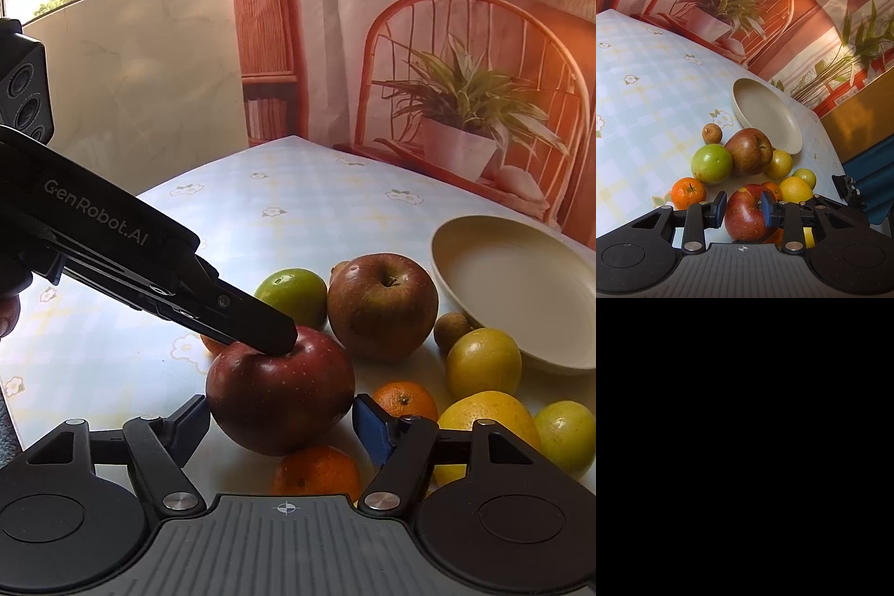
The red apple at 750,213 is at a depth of 0.14 m.
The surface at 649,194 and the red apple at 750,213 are 0.10 m apart.
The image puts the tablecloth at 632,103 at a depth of 0.18 m.
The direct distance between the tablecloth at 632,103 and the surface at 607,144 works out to 0.07 m.
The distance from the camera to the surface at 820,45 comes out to 0.51 m.
